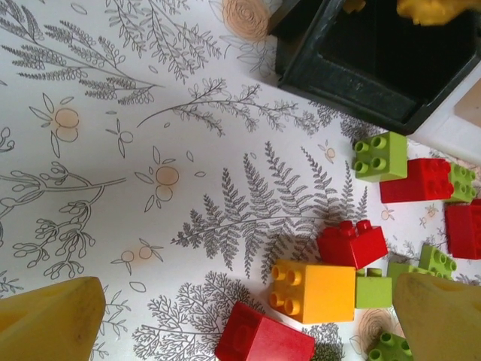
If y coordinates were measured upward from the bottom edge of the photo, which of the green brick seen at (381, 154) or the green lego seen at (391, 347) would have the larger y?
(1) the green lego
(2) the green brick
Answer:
2
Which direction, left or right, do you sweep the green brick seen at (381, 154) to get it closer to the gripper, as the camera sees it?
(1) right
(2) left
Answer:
2
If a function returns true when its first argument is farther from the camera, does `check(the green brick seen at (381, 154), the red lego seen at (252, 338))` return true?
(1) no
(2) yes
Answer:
2
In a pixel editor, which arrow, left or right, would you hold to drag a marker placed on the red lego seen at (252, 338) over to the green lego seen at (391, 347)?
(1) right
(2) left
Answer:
1
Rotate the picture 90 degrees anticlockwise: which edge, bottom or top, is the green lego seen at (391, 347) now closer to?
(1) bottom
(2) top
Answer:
2
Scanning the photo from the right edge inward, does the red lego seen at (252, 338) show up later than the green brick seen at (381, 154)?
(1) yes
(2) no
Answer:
1
